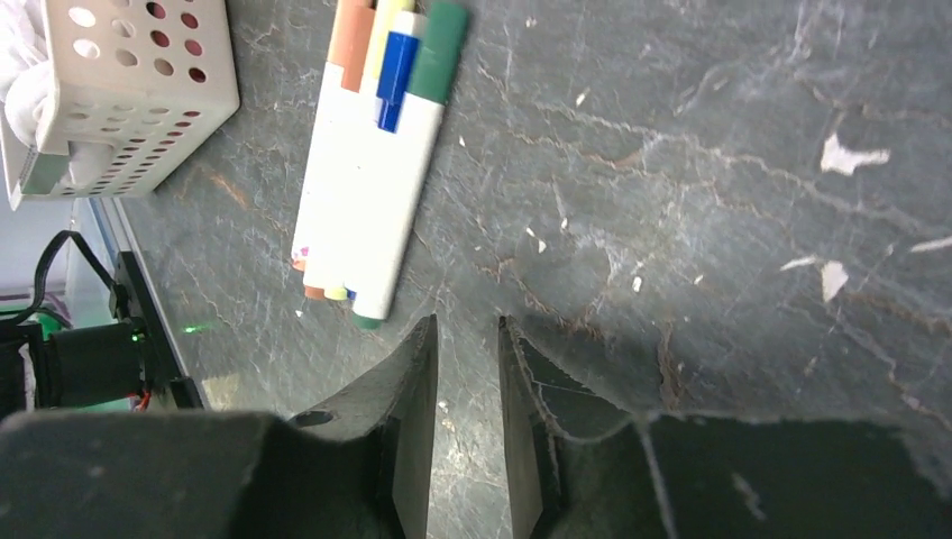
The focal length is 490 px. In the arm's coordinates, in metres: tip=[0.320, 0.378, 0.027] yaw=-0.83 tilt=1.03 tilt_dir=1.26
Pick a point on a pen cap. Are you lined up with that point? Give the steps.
Pen cap: at (441, 45)
Going straight down, the gripper lands at: (497, 319)
Error right in the image: about -0.014 m
Error up in the image: about 0.090 m
Image right, in the arm's axes = (cos(yaw), sin(yaw)) = (cos(-0.83), sin(-0.83)) = (0.675, -0.738)
Image up, in the arm's axes = (-sin(yaw), cos(yaw)) = (0.738, 0.675)
Move = error right * image right + error up * image up = -0.014 * (0.675, -0.738) + 0.090 * (0.738, 0.675) = (0.057, 0.071) m
Goal = tip + move = (0.320, 0.378) + (0.057, 0.071) = (0.377, 0.449) m
Length of the move = sqrt(0.057^2 + 0.071^2) = 0.091 m
Lined up (within 0.02 m)? 0.091 >= 0.02, so no
